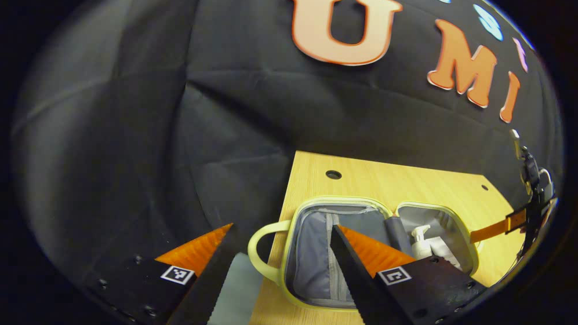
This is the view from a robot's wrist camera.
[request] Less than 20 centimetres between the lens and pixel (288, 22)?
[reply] no
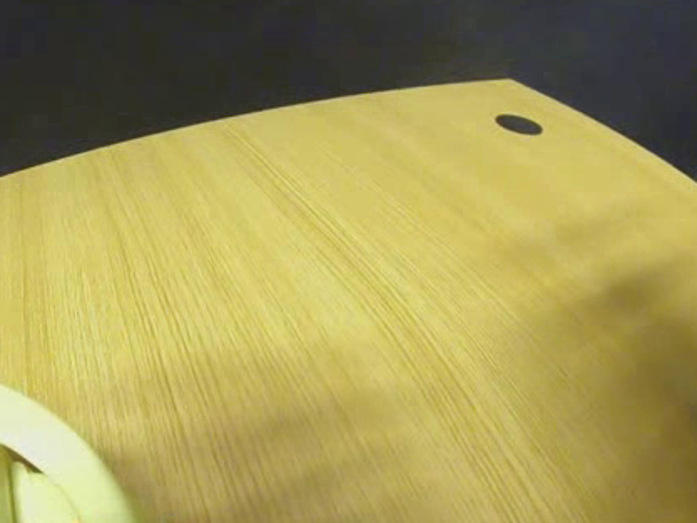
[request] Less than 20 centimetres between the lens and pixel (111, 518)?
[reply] yes
